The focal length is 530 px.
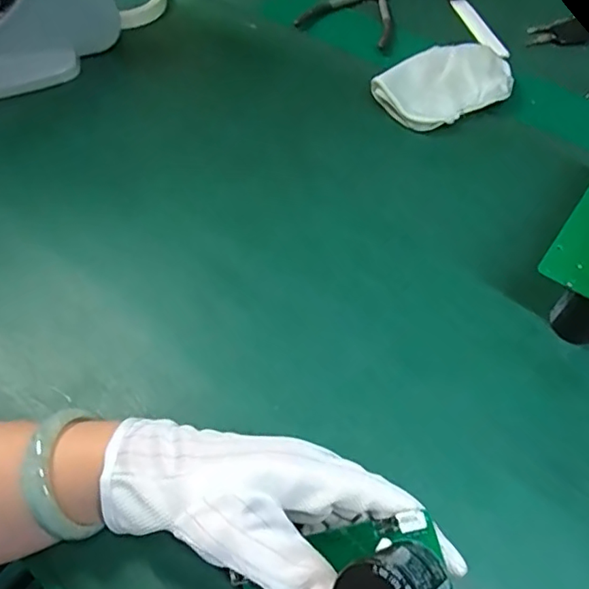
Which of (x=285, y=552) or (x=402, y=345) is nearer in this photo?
(x=285, y=552)

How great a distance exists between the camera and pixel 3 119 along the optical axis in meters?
0.52

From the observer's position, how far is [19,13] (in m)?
0.50

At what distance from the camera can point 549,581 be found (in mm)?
304

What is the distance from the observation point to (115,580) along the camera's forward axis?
0.975ft

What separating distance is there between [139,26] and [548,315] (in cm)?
53.4

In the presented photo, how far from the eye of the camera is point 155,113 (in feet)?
1.85

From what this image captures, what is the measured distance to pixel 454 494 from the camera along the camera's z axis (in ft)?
1.10

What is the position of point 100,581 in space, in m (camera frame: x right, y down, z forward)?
(-0.108, 0.160, 0.298)

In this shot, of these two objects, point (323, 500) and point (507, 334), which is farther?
point (507, 334)

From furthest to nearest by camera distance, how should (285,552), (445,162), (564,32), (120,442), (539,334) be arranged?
1. (564,32)
2. (445,162)
3. (539,334)
4. (120,442)
5. (285,552)

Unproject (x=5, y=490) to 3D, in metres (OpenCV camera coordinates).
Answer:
(-0.151, 0.102, 0.279)

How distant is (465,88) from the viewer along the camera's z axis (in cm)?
50.0

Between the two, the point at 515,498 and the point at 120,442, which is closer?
the point at 120,442

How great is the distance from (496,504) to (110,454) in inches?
9.12

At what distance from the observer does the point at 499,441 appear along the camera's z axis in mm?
349

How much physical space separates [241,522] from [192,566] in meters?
0.07

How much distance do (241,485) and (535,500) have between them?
0.641 ft

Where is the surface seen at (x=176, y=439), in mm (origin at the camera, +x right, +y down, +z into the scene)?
(-61, 76, 276)

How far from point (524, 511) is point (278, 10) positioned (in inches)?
22.65

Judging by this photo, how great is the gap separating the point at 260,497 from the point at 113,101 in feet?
1.55

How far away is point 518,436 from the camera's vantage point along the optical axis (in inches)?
13.77

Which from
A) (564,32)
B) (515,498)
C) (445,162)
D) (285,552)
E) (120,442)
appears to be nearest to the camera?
(285,552)
